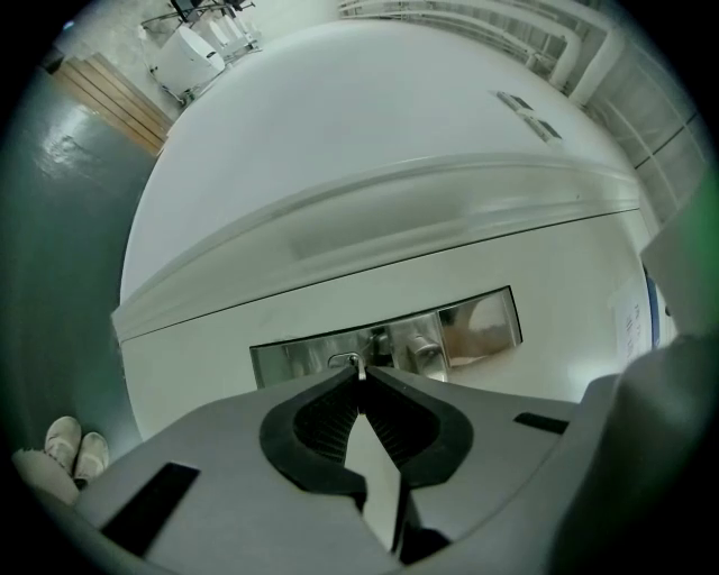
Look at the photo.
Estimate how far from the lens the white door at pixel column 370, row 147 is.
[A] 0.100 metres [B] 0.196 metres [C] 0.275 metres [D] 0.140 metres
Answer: [B]
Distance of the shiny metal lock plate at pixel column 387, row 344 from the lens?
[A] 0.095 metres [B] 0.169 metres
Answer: [B]
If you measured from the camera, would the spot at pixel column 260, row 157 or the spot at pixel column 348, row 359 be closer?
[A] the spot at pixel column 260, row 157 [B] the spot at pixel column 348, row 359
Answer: [B]
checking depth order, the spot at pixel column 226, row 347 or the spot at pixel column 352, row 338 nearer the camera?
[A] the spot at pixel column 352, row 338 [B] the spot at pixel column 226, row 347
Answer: [A]
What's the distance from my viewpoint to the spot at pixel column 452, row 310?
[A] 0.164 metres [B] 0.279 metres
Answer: [A]
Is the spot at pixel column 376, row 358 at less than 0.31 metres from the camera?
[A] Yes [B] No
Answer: [A]
